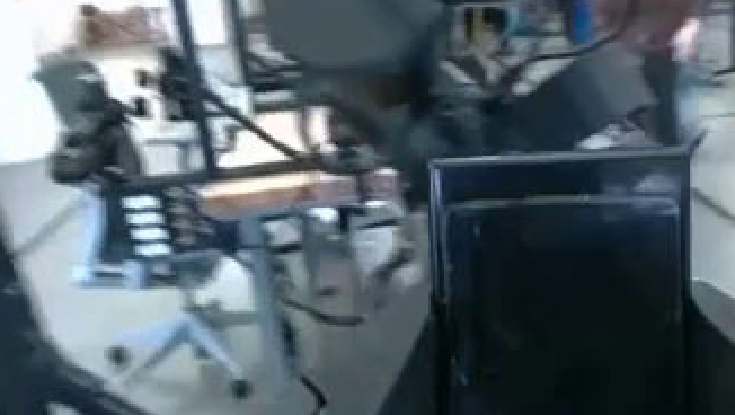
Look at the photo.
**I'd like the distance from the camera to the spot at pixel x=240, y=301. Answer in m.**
The spot at pixel x=240, y=301 appears at a camera distance of 3.07 m.

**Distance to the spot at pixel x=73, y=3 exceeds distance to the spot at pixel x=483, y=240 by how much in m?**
With the spot at pixel x=483, y=240 set to zero depth, the spot at pixel x=73, y=3 sits at 5.00 m.

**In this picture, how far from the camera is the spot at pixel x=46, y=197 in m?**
From the lens, the spot at pixel x=46, y=197 is about 5.37 m away.

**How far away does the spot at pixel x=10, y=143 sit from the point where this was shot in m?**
The distance from the camera to the spot at pixel x=10, y=143 is 5.29 m.

